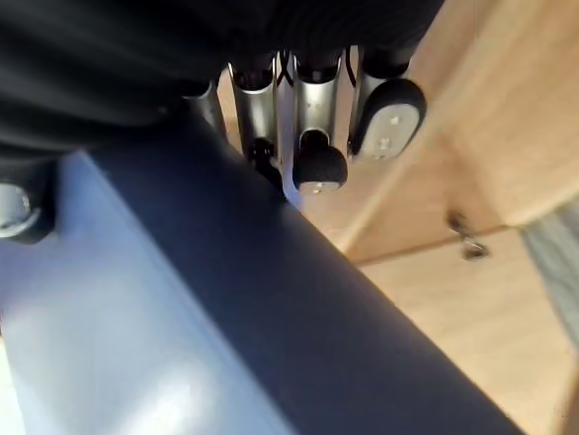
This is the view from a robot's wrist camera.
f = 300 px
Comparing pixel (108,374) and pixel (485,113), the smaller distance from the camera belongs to pixel (108,374).
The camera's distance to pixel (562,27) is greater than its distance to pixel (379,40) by 381 millimetres.
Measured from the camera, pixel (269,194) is 72 millimetres away.
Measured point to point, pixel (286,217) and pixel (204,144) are 28 millimetres apart.
